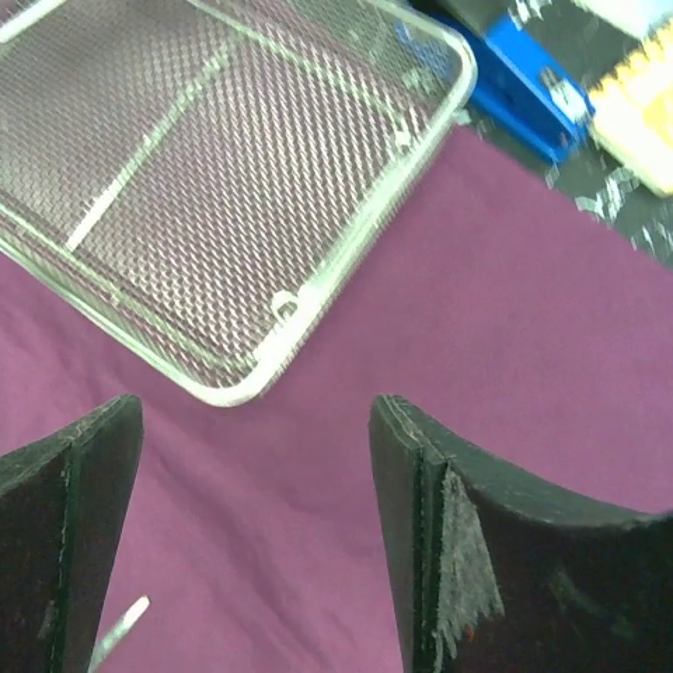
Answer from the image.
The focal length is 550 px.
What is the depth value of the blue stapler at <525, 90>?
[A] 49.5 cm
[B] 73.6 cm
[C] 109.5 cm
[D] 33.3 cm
D
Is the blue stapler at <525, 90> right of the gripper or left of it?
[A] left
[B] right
B
